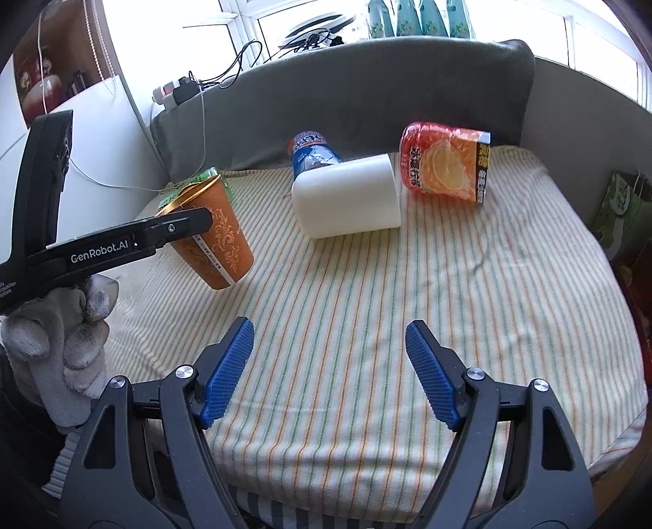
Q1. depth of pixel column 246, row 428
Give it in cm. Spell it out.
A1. Fourteen centimetres.

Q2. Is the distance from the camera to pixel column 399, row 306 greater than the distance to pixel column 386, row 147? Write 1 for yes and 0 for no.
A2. 0

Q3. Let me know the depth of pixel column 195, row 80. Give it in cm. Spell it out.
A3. Forty-one centimetres.

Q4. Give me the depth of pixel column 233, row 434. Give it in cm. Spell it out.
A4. Fourteen centimetres.

